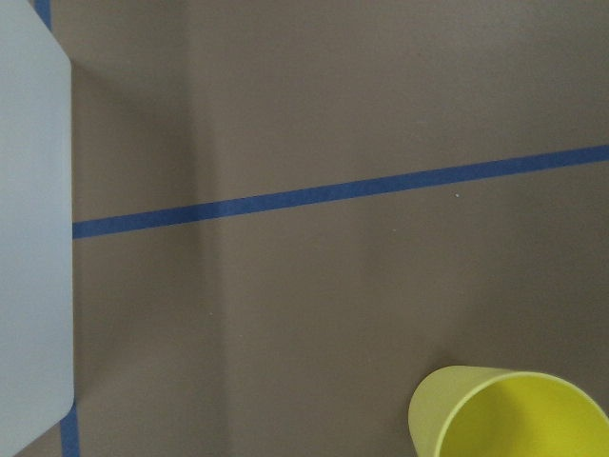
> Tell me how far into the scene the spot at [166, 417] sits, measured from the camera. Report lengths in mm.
246 mm
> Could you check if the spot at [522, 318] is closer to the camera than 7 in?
no
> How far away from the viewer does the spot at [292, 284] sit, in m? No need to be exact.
0.26 m
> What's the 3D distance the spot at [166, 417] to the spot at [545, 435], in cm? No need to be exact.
20 cm
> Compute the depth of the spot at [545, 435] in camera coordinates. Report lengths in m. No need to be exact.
0.23 m
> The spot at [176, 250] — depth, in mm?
260 mm
